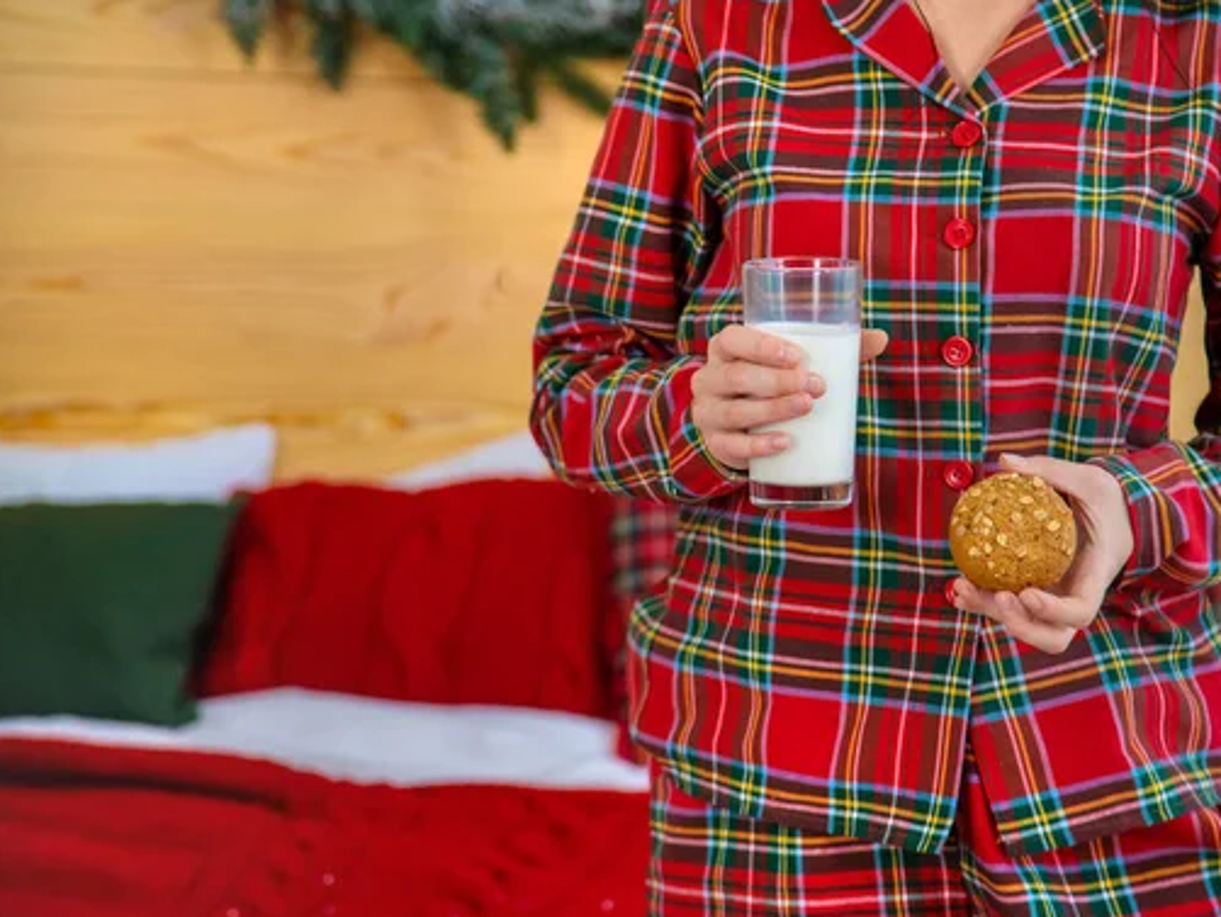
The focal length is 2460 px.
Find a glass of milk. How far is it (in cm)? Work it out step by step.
Location: (825, 353)
Endpoints: (808, 259), (813, 507)
Apparent size = √((813 − 808)² + (507 − 259)²) = 248 px
Actual size ≈ 13.4 cm
Distance = focal length × actual size / apparent size = 2460 × 13.4 / 248 = 132.9 cm
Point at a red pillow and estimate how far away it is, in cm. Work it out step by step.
Location: (419, 594)
Endpoints: (229, 594), (609, 599)
Apparent size = √((609 − 229)² + (599 − 594)²) = 380 px
Actual size ≈ 43.2 cm
Distance = focal length × actual size / apparent size = 2460 × 43.2 / 380 = 279.7 cm
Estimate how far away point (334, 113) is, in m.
2.951
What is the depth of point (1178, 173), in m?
1.389
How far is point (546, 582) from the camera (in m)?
2.769
